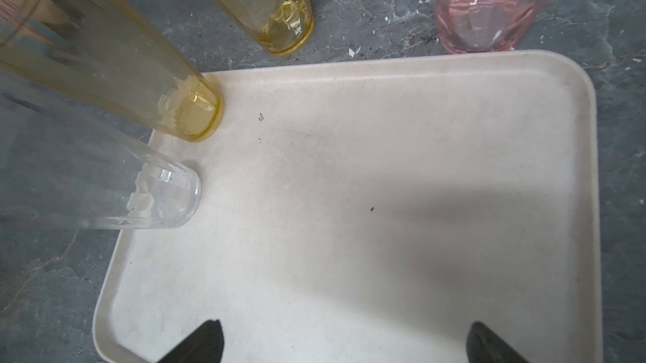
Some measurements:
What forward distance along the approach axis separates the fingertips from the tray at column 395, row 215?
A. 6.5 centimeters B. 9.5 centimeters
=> B
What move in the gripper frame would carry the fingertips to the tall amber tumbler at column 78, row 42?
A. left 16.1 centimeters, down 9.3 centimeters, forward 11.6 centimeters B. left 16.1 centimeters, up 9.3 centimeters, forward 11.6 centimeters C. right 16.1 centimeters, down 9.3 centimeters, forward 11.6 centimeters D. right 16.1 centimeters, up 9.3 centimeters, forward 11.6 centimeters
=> B
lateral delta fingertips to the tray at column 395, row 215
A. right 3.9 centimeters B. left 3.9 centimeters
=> A
